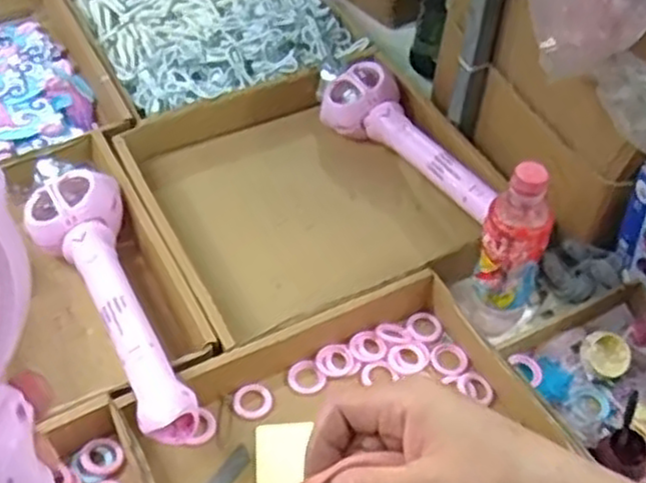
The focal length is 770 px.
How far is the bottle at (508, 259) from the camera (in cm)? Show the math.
Edges: (546, 168), (474, 327)
Physical size ≈ 17.0 cm
Size in pixels = sqrt((546 - 474)^2 + (327 - 168)^2) = 175 px
Distance = focal length * physical size / size in pixels = 770 * 17.0 / 175 = 74.8 cm
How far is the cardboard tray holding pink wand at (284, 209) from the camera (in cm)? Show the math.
Edges: (166, 246), (468, 141)
Physical size ≈ 38.0 cm
Size in pixels = sqrt((468 - 166)^2 + (246 - 141)^2) = 320 px
Distance = focal length * physical size / size in pixels = 770 * 38.0 / 320 = 91.4 cm
